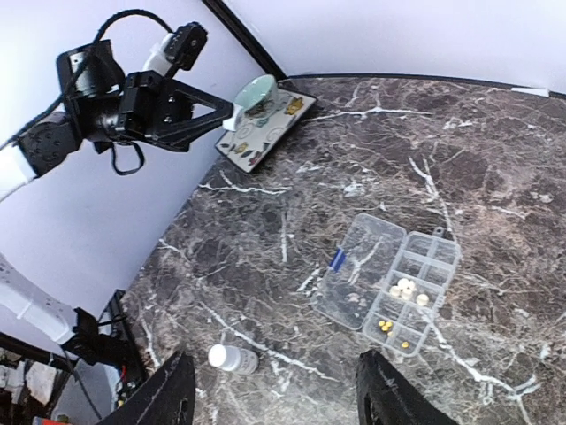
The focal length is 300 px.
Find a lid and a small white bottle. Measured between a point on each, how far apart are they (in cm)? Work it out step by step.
Lid: at (352, 281), depth ≈ 35.1 cm
Small white bottle: at (226, 358), depth ≈ 32.7 cm
Gap in the image plane ≈ 17.4 cm
Depth gap = 35.1 − 32.7 = 2.4 cm
Distance = √(gap in the image plane² + depth gap²) = √(17.4² + 2.4²) = 17.6 cm
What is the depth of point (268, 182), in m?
0.548
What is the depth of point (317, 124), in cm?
55.3
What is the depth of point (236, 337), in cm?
40.8
